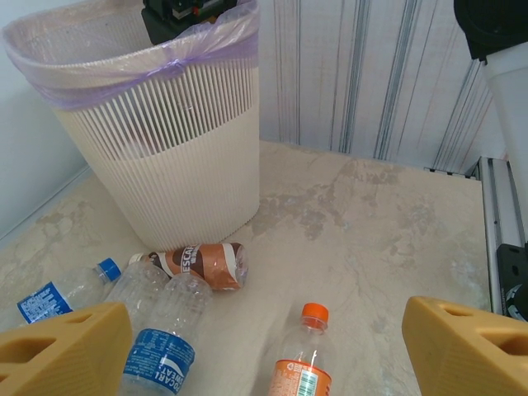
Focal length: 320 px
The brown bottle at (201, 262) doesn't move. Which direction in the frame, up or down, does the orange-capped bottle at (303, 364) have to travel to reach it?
up
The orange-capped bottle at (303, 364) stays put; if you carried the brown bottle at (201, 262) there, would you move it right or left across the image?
right
